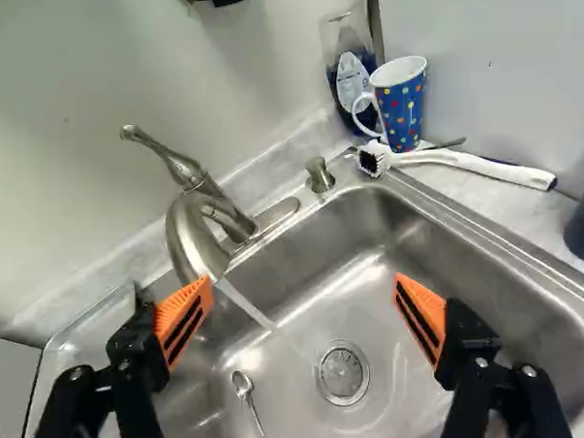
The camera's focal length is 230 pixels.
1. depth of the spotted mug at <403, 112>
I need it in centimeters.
39.2 cm
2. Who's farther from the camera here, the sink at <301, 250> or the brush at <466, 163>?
the sink
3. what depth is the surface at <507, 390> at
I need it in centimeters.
9.3 cm
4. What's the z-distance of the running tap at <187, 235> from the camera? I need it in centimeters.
22.1 cm
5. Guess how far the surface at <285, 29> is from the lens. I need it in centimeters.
41.1 cm
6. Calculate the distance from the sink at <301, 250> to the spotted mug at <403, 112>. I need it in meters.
0.317 m
